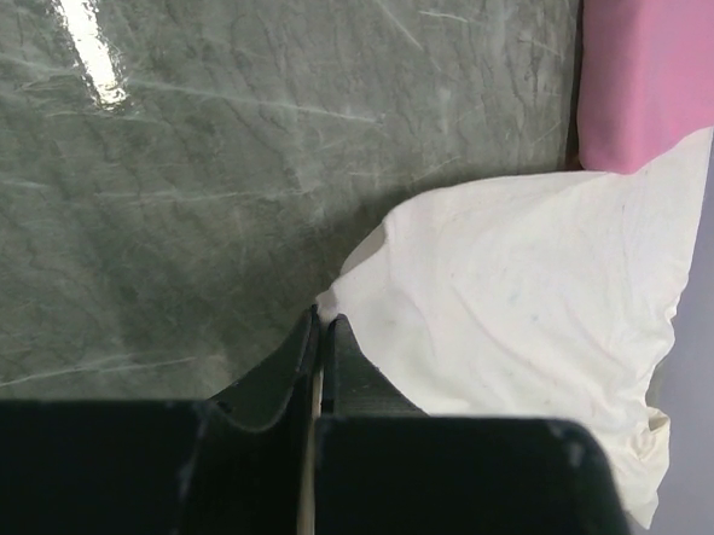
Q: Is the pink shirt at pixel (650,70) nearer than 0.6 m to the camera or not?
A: Yes
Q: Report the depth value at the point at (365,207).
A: 0.225 m
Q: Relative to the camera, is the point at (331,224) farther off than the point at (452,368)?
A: No
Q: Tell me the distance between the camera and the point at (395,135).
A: 0.222 m
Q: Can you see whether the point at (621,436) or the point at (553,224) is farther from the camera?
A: The point at (621,436)
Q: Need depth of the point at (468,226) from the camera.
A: 0.271 m
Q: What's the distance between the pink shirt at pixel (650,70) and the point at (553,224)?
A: 0.103 m
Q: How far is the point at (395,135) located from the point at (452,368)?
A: 0.156 m
